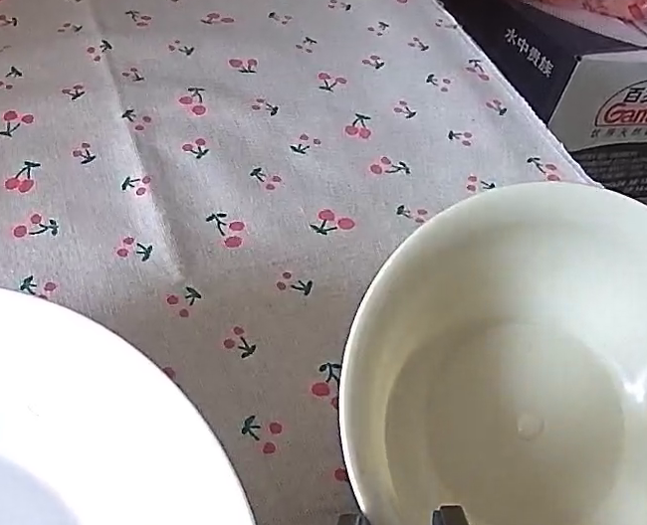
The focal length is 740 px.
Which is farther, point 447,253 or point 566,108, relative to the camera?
point 566,108

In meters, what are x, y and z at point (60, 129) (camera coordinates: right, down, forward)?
(-0.116, -0.060, 0.310)

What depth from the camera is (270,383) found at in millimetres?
246

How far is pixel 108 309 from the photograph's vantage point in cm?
25.3

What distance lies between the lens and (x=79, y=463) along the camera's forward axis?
196mm

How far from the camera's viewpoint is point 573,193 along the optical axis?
0.606ft

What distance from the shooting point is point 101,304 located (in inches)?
10.01

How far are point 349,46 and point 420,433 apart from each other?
0.258m

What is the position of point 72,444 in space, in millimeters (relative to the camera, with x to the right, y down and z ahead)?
(-72, 50, 197)

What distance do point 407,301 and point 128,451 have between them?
0.086 m

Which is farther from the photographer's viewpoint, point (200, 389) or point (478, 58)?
point (478, 58)

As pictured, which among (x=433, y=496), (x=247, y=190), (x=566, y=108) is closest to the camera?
(x=433, y=496)

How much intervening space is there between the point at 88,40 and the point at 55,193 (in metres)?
0.108

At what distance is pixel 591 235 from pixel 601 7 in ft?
1.787

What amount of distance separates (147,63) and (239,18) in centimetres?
6.9

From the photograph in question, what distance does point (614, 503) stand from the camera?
0.187 metres

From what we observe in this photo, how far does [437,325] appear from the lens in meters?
0.197

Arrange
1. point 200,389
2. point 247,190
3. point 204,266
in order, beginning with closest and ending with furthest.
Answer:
point 200,389, point 204,266, point 247,190

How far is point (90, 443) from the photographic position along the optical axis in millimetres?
197

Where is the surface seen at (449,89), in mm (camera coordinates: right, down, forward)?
(63, -90, 373)

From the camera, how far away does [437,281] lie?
191mm

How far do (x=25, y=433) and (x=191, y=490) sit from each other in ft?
0.181
